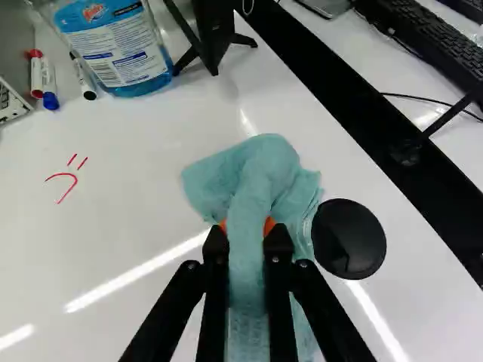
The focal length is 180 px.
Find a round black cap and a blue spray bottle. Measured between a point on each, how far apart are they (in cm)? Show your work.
Round black cap: at (349, 238), depth ≈ 20.7 cm
Blue spray bottle: at (117, 49), depth ≈ 21.6 cm
Gap across the image ≈ 35.9 cm
Depth gap = 21.6 − 20.7 = 0.9 cm
Total distance = √(gap across the image² + depth gap²) = √(35.9² + 0.9²) = 35.9 cm
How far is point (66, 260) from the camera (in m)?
0.20
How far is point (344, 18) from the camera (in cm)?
34.2
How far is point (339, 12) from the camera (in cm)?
33.8
